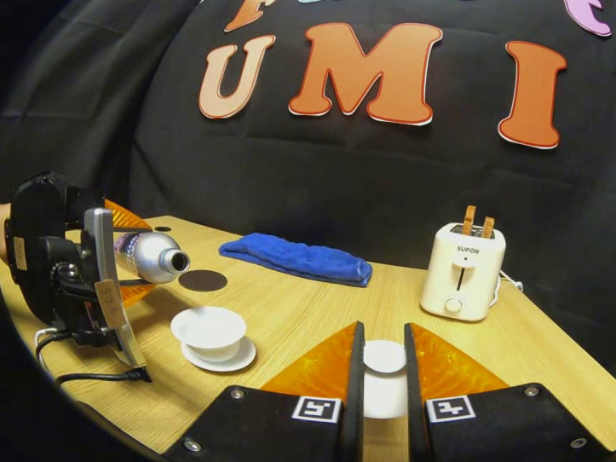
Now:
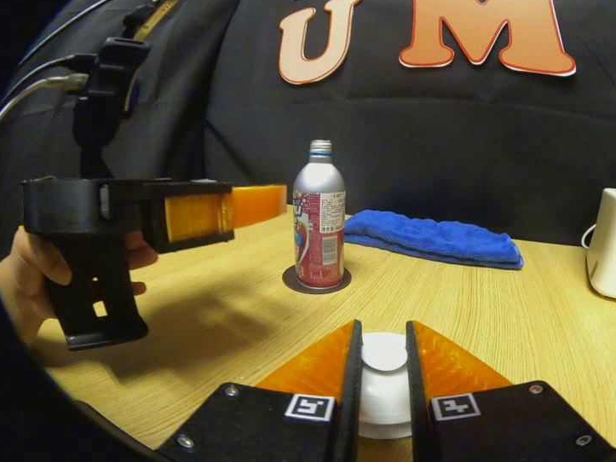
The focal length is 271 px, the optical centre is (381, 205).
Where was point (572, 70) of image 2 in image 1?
[428, 119]
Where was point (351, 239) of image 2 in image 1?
[234, 255]
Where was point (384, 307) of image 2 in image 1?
[244, 306]
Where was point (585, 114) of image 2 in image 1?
[437, 158]
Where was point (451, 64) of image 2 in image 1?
[327, 113]
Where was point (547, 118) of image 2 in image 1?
[401, 161]
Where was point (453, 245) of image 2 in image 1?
[310, 265]
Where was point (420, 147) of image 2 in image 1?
[296, 182]
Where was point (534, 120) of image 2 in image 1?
[389, 164]
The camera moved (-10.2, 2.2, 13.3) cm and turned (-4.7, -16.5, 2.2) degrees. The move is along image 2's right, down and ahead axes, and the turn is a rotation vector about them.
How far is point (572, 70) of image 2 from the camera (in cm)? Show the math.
In image 1: (428, 119)
Lens distortion: too large to triangulate
Depth ≈ 33.8 cm
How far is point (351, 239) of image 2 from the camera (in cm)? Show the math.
In image 1: (234, 255)
Lens distortion: too large to triangulate
Depth ≈ 49.7 cm
